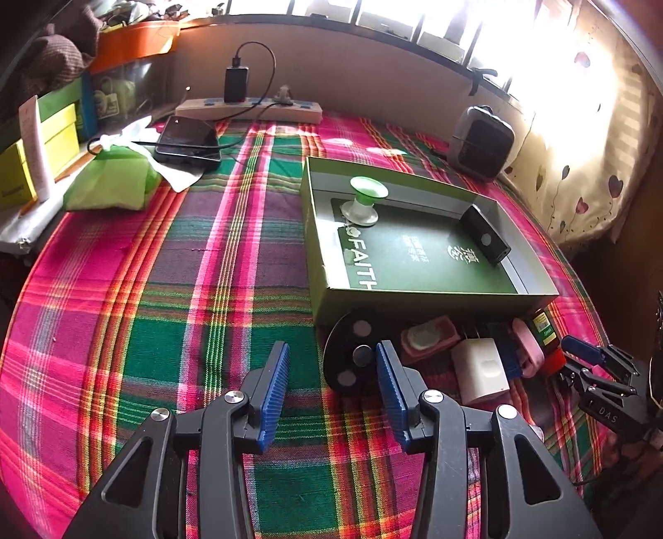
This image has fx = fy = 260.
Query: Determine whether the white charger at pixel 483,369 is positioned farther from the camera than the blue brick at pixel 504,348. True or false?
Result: False
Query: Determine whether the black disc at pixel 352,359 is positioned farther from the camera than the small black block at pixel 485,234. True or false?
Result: False
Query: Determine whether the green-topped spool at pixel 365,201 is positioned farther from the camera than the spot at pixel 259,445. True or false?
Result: True
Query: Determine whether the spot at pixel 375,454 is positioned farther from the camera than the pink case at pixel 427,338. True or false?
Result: False
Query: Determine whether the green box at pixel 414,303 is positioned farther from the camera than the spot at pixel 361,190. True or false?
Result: False
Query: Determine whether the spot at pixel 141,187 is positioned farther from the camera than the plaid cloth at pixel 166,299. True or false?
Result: True
